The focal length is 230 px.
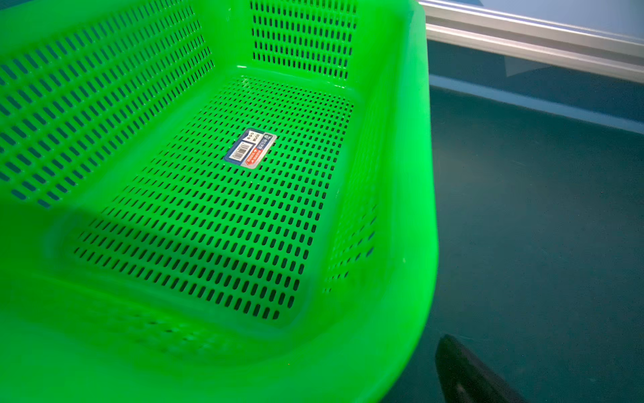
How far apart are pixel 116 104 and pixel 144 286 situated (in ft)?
0.510

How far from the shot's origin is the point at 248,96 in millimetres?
285

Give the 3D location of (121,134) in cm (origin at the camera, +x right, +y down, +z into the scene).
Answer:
(-17.9, -6.6, 20.6)

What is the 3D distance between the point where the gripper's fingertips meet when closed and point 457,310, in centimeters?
11.9

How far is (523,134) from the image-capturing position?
0.287 meters

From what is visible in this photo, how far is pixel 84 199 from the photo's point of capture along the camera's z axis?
18.4 centimetres

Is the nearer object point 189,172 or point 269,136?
point 189,172

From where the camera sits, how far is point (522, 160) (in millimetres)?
259

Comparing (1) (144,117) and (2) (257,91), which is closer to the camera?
(1) (144,117)

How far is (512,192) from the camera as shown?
22.9cm

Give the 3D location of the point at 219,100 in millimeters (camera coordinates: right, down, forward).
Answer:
(-119, -126, 276)

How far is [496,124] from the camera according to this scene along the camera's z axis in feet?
0.969

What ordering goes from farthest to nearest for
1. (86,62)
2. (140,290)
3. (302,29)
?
(302,29)
(86,62)
(140,290)

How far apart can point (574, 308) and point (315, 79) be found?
0.333m

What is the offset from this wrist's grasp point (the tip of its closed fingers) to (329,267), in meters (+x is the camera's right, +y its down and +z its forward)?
(0.010, -0.012, 0.069)

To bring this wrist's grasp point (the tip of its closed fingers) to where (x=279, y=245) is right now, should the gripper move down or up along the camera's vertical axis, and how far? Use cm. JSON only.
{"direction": "up", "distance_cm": 2.5}

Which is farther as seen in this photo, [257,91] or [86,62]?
[257,91]

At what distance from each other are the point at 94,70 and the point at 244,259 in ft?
0.607

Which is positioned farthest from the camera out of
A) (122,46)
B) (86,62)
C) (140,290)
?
(122,46)

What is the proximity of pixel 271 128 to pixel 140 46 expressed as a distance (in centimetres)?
13.3

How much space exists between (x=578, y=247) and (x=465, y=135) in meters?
0.149

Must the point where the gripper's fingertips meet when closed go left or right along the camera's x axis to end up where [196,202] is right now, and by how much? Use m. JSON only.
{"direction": "left", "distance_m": 0.103}

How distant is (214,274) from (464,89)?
0.400 metres

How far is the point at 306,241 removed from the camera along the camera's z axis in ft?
0.590

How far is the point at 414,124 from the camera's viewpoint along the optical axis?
0.101 meters

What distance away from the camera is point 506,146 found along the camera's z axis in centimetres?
27.0

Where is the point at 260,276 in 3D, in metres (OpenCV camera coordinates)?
(-0.042, 0.046, 0.168)
